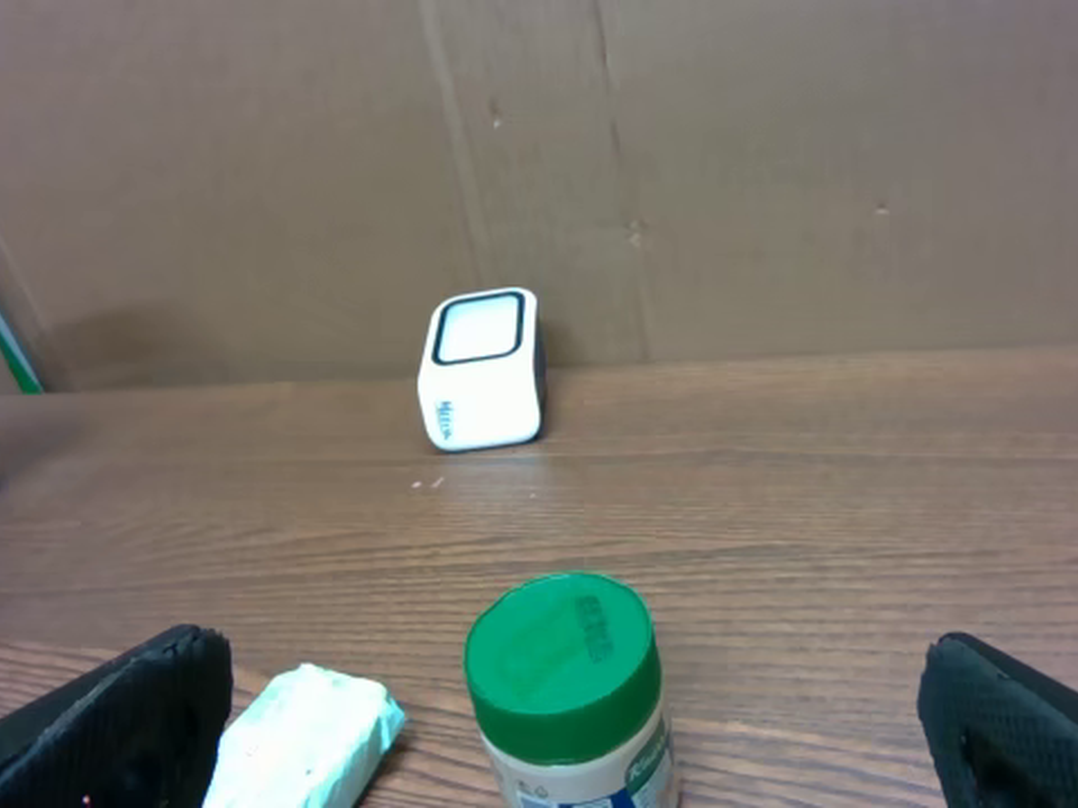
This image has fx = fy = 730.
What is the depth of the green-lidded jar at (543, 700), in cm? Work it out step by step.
True span: about 6.0 cm
Edge pixels: (477, 711), (662, 683)
Apparent span = sqrt((662 - 477)^2 + (711 - 683)^2) = 187 px
Depth = focal length * true span / apparent span = 730 * 6.0 / 187 = 23.4 cm
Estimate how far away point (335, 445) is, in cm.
61.1
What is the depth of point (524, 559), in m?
0.423
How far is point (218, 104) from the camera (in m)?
0.673
